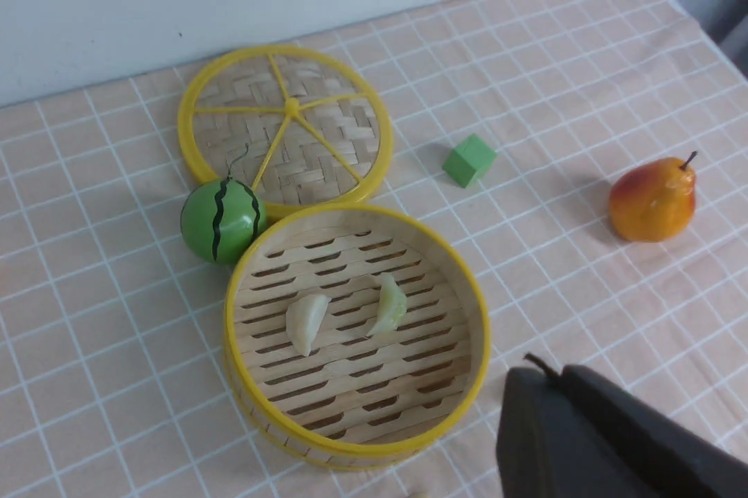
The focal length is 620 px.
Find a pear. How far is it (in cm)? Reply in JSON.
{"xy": [653, 200], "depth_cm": 59.9}
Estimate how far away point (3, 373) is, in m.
0.51
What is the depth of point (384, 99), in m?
0.71
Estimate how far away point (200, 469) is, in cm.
50.3
